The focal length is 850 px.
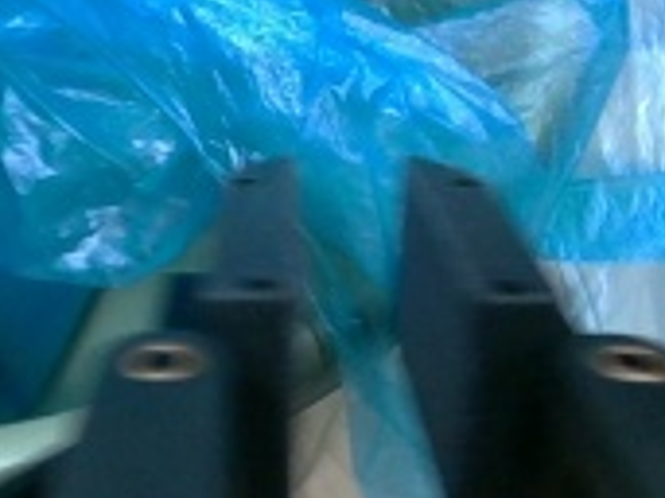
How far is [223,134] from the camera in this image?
0.395 ft

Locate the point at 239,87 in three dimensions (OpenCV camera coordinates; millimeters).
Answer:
(-13, -23, 119)

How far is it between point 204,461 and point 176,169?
0.07 metres

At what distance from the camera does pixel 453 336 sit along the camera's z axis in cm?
8.1

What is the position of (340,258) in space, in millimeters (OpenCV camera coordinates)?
(1, 1, 118)

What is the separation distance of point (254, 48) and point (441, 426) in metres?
0.06

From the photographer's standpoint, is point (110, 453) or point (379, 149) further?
point (379, 149)

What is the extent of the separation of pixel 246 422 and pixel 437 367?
0.02m

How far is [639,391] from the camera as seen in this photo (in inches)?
2.73

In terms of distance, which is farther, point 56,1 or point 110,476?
point 56,1

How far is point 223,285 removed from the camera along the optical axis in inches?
3.06

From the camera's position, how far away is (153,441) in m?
0.06

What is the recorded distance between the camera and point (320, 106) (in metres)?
0.12

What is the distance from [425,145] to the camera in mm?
124

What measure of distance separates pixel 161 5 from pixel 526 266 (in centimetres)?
7.0

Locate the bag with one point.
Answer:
(219,1)

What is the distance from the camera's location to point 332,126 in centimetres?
12.0
